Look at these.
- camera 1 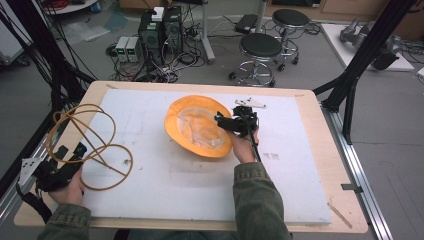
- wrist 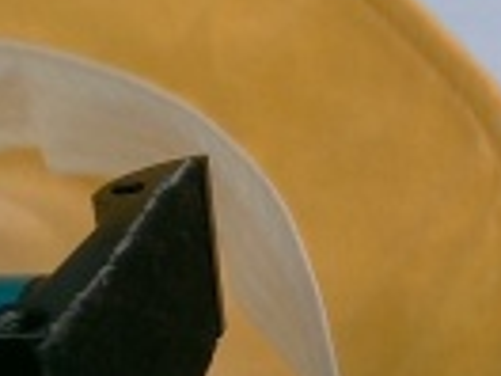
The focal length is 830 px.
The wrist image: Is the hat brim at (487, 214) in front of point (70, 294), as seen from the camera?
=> no
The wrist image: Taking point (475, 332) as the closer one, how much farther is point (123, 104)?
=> 6.3 cm
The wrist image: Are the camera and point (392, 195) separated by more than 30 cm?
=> no
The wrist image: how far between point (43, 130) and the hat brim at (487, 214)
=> 11.1 cm
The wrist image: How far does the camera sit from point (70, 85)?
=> 17.3 cm
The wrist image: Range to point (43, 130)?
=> 18.8 cm
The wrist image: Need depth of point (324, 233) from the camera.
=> 13.7 cm
